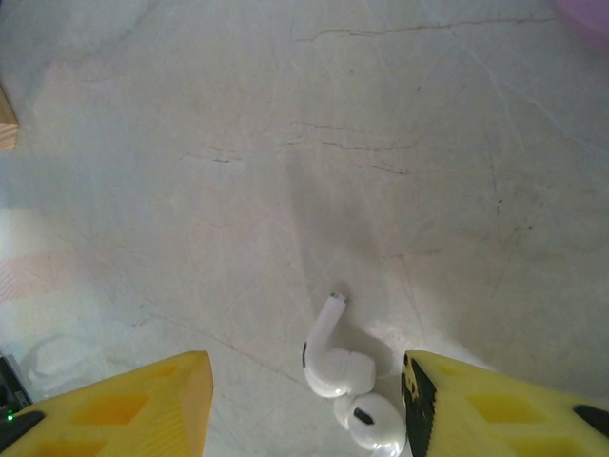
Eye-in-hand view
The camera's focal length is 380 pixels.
point-to-point distance the surface at (288, 378)–the surface at (339, 38)	12 cm
the surface at (288, 378) vs the surface at (537, 50) nearer	the surface at (537, 50)
true distance the surface at (378, 413) to the surface at (280, 99)	10 cm
distance camera to the surface at (339, 38)	11 cm
the surface at (370, 131) depth	11 cm
closer: the surface at (280, 99) or the surface at (546, 287)	the surface at (546, 287)
depth of the surface at (378, 413)	11 cm
